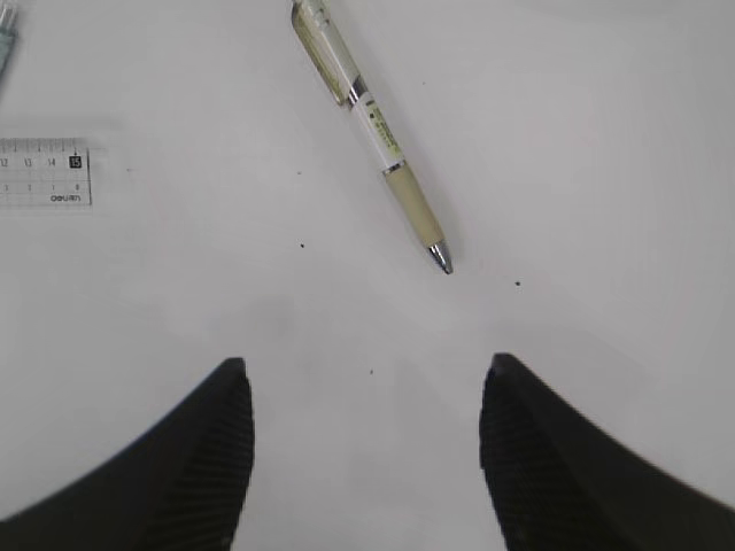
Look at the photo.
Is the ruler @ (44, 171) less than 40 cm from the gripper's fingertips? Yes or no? yes
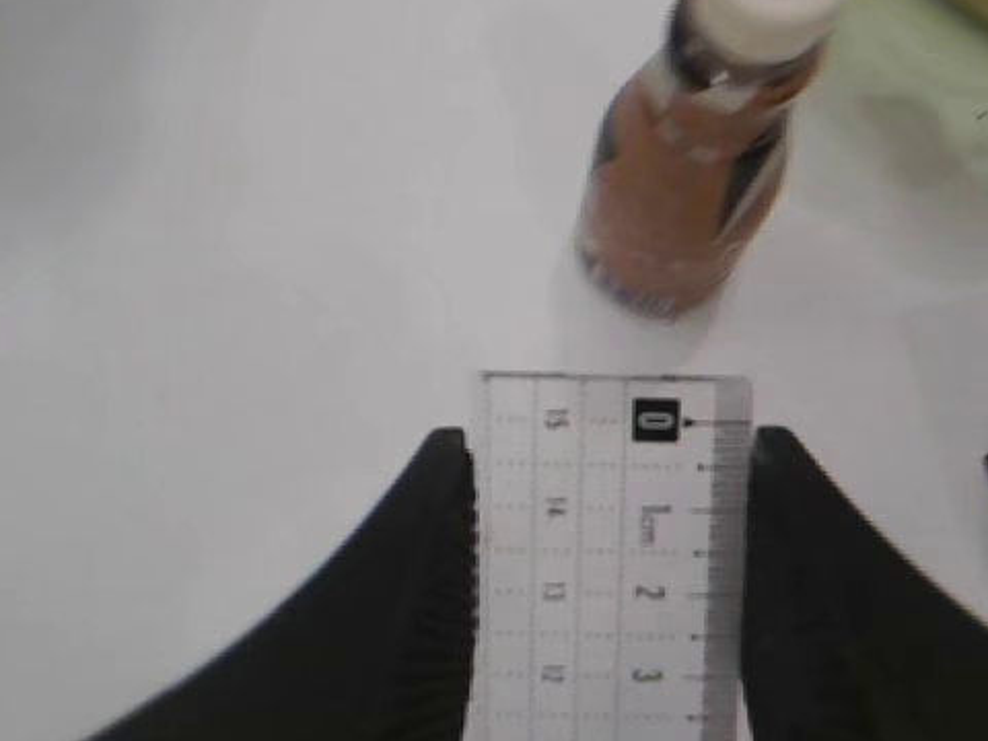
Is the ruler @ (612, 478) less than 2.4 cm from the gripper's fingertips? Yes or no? yes
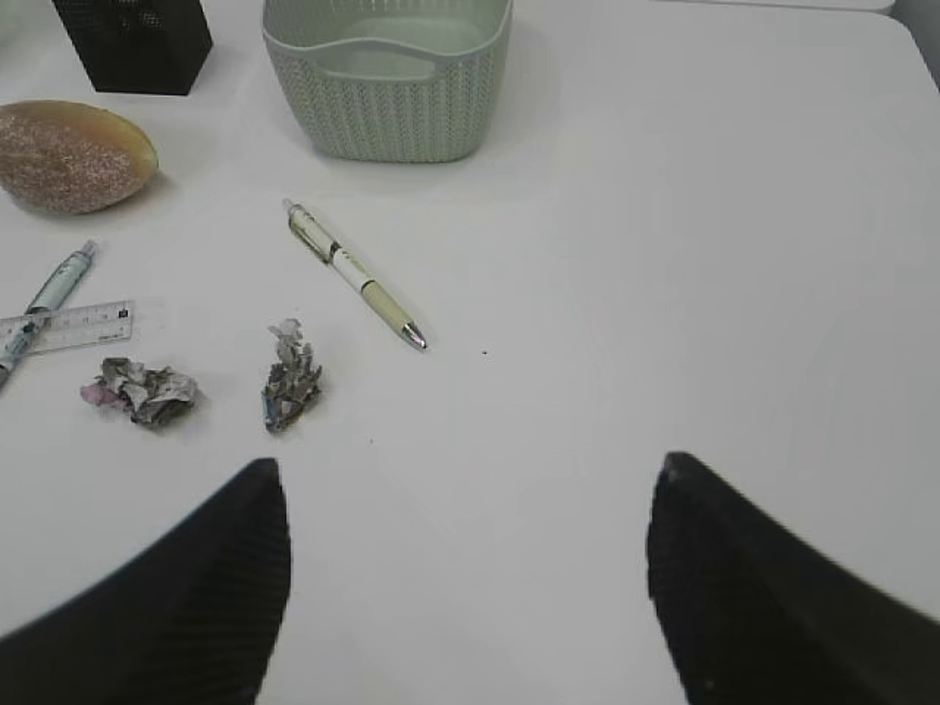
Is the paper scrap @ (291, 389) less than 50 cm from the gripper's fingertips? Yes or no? yes
